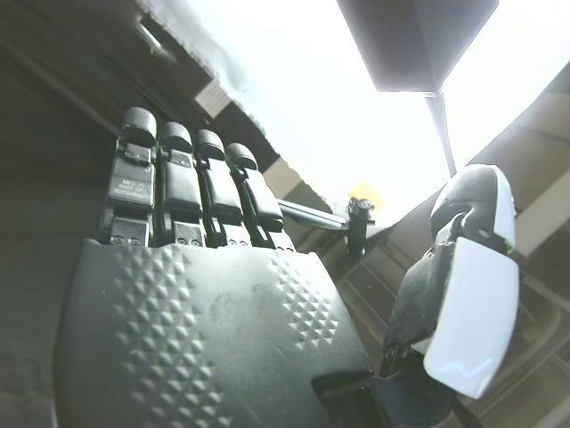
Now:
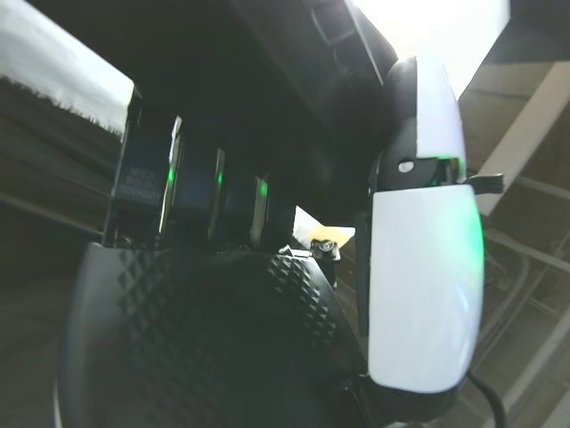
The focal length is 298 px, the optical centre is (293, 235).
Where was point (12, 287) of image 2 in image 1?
[68, 187]
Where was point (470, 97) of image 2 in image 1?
[528, 137]
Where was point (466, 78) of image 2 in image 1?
[530, 97]
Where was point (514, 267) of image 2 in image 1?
[543, 319]
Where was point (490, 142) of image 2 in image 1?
[541, 184]
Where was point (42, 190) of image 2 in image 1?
[112, 115]
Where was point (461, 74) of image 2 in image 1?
[526, 91]
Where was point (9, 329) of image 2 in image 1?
[57, 219]
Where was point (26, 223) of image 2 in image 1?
[93, 136]
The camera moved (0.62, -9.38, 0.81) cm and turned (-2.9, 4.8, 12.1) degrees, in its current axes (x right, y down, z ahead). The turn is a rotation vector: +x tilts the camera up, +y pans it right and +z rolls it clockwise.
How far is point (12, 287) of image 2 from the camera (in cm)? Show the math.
Match in image 1: (68, 187)
Lens distortion: too large to triangulate
Depth by eye ≈ 41.5 cm
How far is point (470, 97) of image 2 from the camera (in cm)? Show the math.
Match in image 1: (528, 137)
Lens distortion: too large to triangulate
Depth by eye ≈ 177.8 cm
